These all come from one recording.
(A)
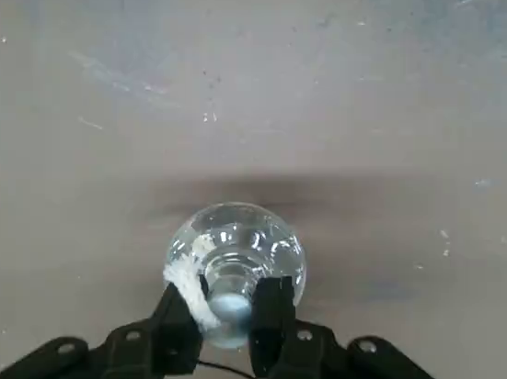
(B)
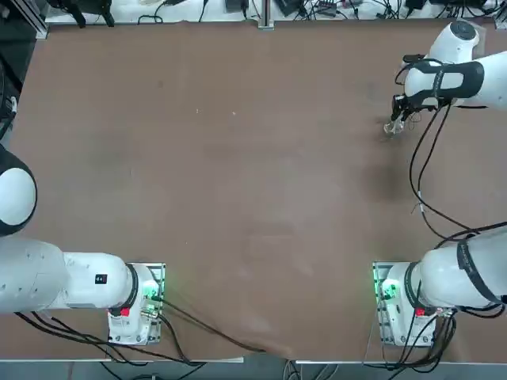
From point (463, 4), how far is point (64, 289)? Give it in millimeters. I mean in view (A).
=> It's about 319 millimeters.
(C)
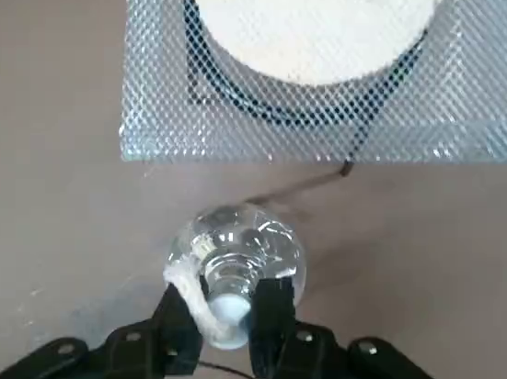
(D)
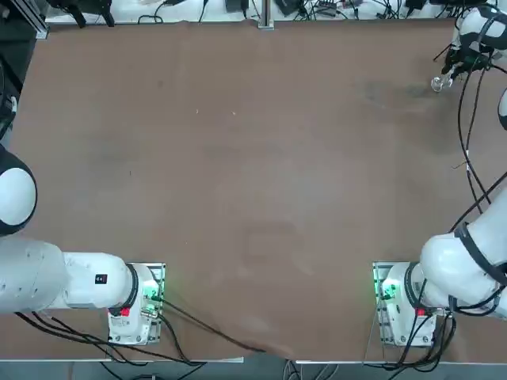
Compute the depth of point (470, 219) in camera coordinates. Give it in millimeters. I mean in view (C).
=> Its depth is about 237 millimeters.
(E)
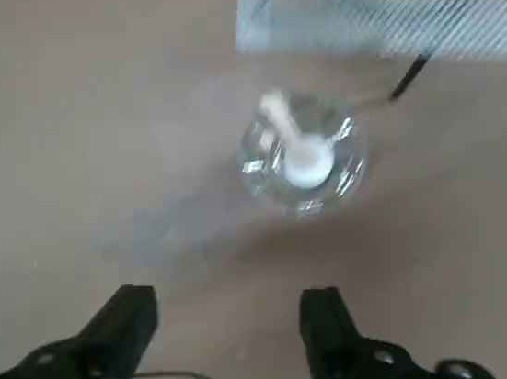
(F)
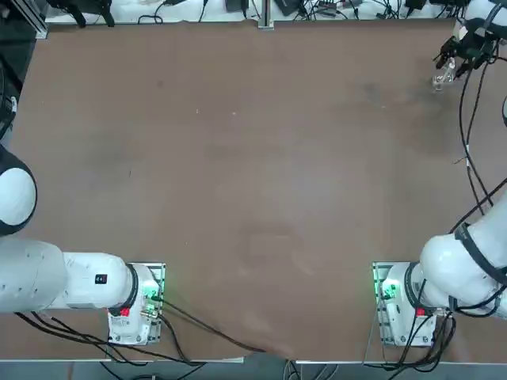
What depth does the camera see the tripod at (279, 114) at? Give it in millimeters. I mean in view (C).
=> About 116 millimeters.
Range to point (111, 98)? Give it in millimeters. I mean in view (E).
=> 268 millimeters, roughly.
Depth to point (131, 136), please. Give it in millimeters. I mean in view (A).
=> The camera is 229 millimeters from point (131, 136).
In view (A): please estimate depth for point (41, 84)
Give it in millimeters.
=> Looks like 224 millimeters.
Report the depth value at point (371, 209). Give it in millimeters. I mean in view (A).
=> Close to 235 millimeters.
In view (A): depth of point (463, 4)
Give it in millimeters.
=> Looks like 215 millimeters.
